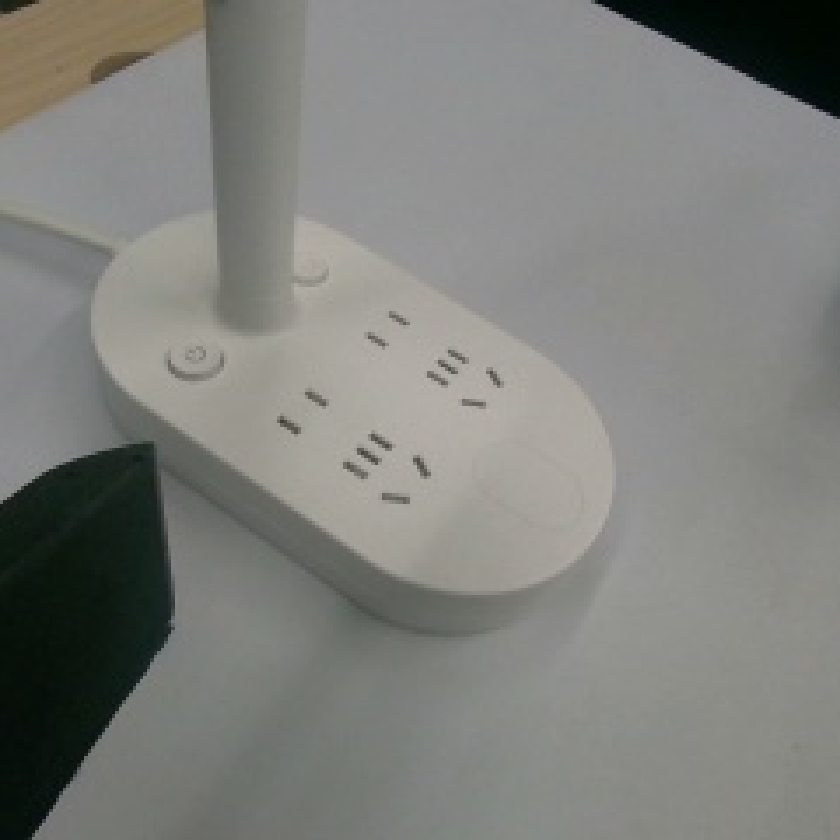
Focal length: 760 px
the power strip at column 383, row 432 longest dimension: 17.3 centimetres
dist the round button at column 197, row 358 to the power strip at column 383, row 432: 6.0 centimetres
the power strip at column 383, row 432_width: 10.0 centimetres
